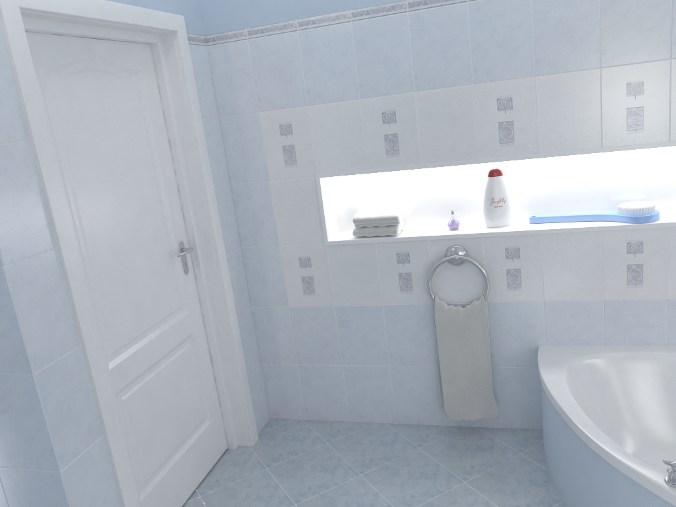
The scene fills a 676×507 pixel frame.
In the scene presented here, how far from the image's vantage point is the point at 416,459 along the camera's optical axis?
2.76 m

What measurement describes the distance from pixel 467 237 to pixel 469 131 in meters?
0.49

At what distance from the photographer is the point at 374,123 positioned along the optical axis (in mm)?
2688

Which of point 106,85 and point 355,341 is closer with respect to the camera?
point 106,85

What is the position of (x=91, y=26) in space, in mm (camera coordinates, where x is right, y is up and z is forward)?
(-902, 832, 2142)

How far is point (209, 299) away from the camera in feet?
9.38

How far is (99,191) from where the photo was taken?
2210 millimetres

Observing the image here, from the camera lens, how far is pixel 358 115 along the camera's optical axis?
270 cm

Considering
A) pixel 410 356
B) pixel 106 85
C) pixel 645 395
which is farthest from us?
pixel 410 356

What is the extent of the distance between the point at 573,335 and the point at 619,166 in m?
0.79

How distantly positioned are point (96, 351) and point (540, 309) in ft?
6.25

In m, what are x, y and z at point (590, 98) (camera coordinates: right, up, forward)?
(1.04, 0.64, 2.41)

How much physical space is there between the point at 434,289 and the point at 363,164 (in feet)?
2.27

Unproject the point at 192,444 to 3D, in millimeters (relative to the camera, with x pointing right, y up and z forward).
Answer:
(-679, -891, 2730)

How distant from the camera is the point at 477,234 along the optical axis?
8.82 feet

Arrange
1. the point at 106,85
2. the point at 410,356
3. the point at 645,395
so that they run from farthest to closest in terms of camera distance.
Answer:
1. the point at 410,356
2. the point at 645,395
3. the point at 106,85

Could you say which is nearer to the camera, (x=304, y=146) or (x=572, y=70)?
(x=572, y=70)

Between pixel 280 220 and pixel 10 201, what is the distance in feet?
4.68

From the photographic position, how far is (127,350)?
233 cm

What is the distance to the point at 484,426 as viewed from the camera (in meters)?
2.95

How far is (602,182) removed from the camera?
2.66 metres

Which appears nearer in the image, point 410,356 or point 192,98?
point 192,98

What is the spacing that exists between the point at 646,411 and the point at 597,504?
663mm
